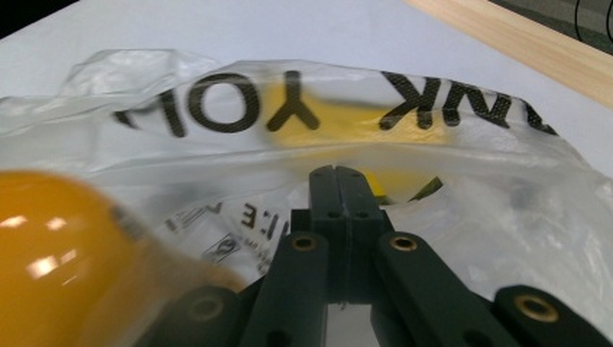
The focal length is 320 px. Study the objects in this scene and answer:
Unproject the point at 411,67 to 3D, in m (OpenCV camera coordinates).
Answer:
(0.080, -0.080, 0.237)

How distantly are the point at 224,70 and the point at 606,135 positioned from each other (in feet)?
0.88

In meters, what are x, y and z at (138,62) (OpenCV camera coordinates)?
(-0.156, -0.102, 0.290)

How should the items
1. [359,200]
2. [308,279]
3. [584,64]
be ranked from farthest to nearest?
1. [584,64]
2. [359,200]
3. [308,279]

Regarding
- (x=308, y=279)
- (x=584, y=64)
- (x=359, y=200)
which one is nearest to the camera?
(x=308, y=279)

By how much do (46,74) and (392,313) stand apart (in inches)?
15.01

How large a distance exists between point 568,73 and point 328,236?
0.783 feet

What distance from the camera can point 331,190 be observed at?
0.10 meters

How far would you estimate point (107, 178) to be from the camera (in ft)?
0.74

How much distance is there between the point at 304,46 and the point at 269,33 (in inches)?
1.53

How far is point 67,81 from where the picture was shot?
0.958 feet

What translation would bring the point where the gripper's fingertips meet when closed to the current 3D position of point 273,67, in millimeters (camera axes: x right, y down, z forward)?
(-35, -93, 145)

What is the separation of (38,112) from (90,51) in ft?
0.26

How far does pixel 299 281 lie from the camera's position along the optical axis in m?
0.06

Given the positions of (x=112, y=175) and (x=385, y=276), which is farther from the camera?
(x=112, y=175)

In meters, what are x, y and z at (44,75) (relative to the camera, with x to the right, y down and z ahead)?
(-0.255, -0.095, 0.303)

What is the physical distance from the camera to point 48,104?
0.910ft

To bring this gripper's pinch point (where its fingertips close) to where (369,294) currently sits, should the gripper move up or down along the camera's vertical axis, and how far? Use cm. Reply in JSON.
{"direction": "down", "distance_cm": 2.4}

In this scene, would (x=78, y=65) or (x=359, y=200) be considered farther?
(x=78, y=65)

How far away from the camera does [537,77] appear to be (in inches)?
8.52

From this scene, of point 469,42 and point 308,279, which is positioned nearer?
point 308,279

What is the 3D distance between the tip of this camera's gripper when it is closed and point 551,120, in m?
0.17

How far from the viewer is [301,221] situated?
0.09 m

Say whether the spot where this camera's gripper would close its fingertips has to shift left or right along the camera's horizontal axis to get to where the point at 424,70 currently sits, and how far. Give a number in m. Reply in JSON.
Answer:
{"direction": "right", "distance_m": 0.080}

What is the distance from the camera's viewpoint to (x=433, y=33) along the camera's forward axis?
251 mm

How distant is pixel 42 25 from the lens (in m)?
0.35
